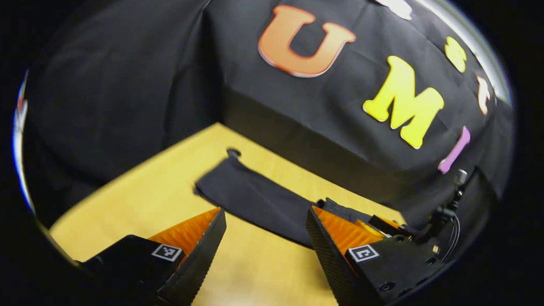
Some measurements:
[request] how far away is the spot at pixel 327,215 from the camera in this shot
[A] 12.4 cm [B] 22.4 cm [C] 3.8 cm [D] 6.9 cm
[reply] [A]
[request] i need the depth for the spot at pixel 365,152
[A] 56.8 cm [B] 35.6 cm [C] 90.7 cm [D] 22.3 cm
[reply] [A]
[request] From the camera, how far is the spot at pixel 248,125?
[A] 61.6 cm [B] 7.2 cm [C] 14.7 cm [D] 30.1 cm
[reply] [A]
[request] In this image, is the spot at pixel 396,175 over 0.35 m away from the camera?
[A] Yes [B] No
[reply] [A]
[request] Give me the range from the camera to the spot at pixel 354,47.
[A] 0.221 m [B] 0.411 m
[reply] [B]
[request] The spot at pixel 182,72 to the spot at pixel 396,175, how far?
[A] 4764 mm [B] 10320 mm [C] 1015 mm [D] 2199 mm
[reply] [C]
